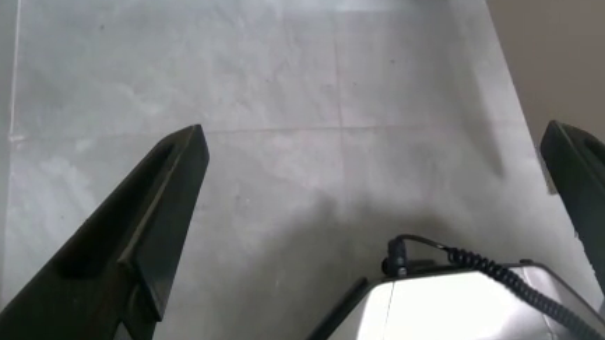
distance camera to the point at <386, 181> = 0.816 meters.
the point at <345, 48> z-depth = 0.843 meters.
Distance (the point at <386, 181>, the point at <486, 91>) = 0.273 meters.
the point at <254, 6> depth estimate = 0.839 meters.
distance from camera to the point at <489, 23> = 0.876 meters.
the point at <245, 266> depth (from camera) = 0.785 meters.
